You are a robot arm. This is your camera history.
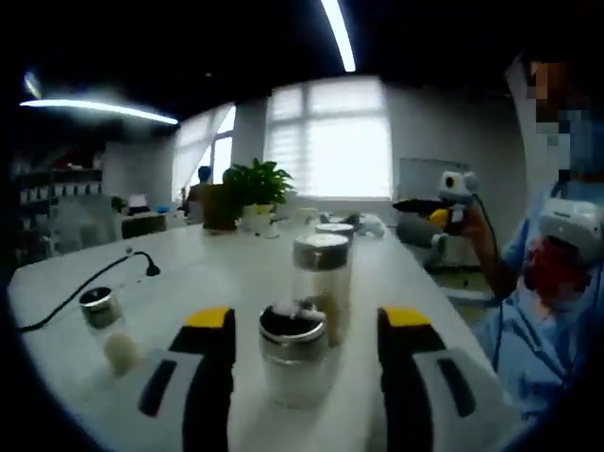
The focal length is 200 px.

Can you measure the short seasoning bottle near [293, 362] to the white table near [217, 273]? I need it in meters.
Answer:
0.36
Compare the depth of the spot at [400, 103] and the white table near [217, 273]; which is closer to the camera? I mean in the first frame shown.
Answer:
white table near [217, 273]
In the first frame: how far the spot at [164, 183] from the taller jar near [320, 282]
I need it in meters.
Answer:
4.70
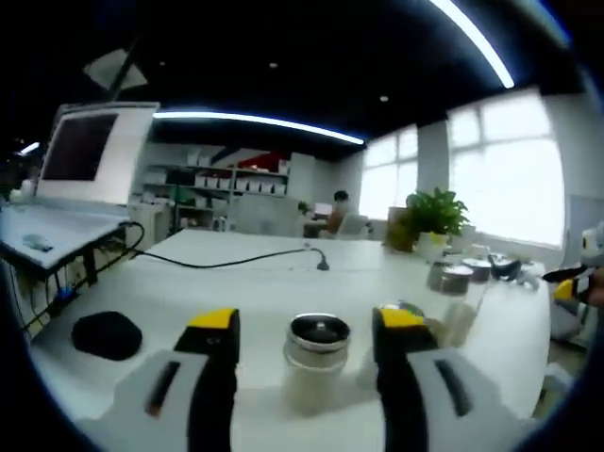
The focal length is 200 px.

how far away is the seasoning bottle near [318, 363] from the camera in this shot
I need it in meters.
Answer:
0.10
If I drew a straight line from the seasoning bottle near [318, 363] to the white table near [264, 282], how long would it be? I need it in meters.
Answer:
0.33
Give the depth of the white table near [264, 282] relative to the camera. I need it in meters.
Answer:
0.41
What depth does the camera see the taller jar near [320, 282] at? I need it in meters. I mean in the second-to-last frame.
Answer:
0.17
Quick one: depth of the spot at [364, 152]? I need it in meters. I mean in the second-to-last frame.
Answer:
2.28
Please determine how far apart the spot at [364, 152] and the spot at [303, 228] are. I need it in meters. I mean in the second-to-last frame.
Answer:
1.73
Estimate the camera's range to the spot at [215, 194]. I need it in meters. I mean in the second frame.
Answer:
4.76
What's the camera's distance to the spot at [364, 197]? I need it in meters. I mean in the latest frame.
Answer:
4.44
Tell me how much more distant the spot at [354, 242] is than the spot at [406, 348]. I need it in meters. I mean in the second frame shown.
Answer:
1.10
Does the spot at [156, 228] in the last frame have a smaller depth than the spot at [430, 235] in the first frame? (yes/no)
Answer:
no
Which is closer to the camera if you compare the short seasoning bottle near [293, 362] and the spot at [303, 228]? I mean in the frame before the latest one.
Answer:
short seasoning bottle near [293, 362]
